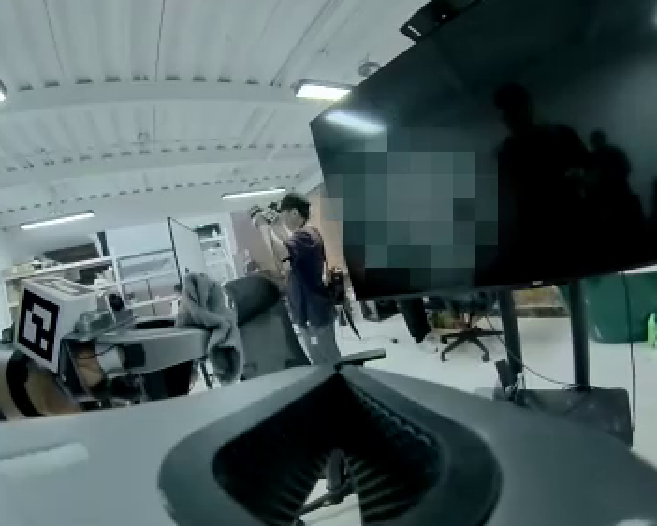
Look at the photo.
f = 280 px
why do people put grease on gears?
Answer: it cuts friction and wear so the gears run smoothly and last longer.
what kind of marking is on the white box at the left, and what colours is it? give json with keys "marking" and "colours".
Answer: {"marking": "square fiducial-style tag", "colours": ["black", "white"]}
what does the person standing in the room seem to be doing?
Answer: they seem to be holding up a camera or similar device, maybe to film or take a photo.
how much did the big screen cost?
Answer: can't tell from the photo
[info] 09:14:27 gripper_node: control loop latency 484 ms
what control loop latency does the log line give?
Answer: 484 ms
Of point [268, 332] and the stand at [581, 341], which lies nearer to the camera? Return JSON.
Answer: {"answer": "stand at [581, 341]"}
